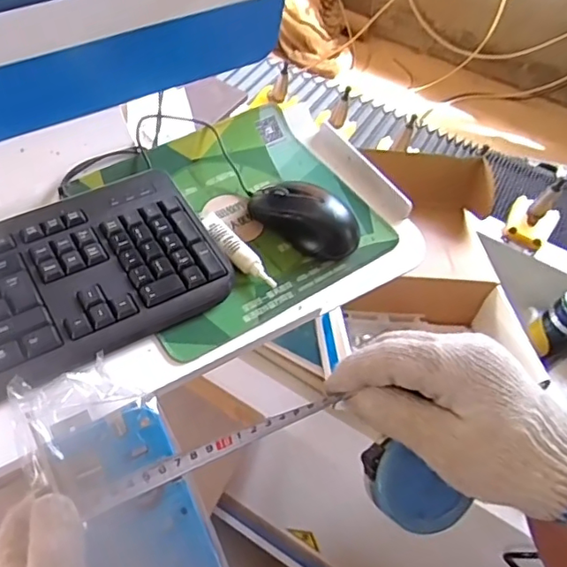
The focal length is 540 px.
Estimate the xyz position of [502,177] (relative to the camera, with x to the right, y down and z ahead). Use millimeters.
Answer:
(567, -286, 1619)

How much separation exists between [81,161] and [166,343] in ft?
0.675

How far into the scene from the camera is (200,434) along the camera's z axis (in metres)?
0.901

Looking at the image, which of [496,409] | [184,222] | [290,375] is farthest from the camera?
[290,375]

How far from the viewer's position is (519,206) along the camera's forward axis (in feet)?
3.462

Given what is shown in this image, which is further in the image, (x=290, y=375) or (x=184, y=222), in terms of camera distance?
(x=290, y=375)

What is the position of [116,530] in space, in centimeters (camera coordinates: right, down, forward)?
(-9.5, 13.9, 28.7)

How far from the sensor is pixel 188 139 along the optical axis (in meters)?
0.558

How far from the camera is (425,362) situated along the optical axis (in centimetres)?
32.7

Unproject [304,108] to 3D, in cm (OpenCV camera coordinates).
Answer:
(4.2, -52.5, 168.2)

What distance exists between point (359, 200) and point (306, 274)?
11.4 centimetres

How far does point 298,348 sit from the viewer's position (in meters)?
0.852

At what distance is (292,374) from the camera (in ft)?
2.732

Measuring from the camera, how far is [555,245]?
1.065 m

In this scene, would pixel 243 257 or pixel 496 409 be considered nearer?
pixel 496 409

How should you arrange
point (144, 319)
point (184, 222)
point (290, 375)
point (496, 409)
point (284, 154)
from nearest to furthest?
point (496, 409) → point (144, 319) → point (184, 222) → point (284, 154) → point (290, 375)

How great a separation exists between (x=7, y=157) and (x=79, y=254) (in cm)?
12.7

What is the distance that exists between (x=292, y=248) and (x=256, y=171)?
106mm

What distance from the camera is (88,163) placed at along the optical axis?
1.627 ft

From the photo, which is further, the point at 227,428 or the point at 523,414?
the point at 227,428

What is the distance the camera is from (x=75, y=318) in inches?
15.71

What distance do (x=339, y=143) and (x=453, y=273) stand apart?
15.06 inches

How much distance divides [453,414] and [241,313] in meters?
0.194
